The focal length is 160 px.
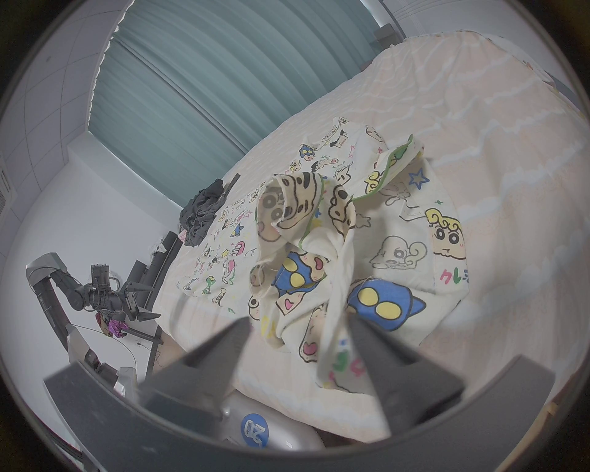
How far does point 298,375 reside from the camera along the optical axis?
11.7cm

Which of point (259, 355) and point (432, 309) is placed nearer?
point (432, 309)

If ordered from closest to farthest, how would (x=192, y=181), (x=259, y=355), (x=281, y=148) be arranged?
(x=259, y=355), (x=281, y=148), (x=192, y=181)

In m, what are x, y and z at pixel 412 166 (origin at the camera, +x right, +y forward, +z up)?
(0.133, 0.146, 0.079)

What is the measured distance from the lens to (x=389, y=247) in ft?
0.427

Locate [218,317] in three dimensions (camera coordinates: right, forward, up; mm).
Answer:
(-128, 237, -138)

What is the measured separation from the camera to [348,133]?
0.261 m

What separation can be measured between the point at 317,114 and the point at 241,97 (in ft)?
3.586

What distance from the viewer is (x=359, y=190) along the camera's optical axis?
157 mm

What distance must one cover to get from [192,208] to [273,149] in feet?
1.708

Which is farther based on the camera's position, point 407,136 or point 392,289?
point 407,136

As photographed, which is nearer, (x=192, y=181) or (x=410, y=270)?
(x=410, y=270)

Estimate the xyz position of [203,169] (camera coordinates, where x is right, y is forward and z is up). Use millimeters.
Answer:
(-1159, 1768, 851)

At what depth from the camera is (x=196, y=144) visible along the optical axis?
1.503 m

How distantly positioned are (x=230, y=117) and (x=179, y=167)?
102.1cm

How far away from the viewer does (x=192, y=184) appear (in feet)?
6.447

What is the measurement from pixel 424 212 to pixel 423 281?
6.1cm

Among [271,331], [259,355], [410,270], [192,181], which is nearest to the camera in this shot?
[410,270]

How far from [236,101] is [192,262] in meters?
1.511

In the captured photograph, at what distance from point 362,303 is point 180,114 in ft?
7.022

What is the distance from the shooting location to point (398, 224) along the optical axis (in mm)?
130

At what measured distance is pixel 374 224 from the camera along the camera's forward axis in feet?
0.489

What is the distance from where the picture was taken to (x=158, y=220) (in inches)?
78.03
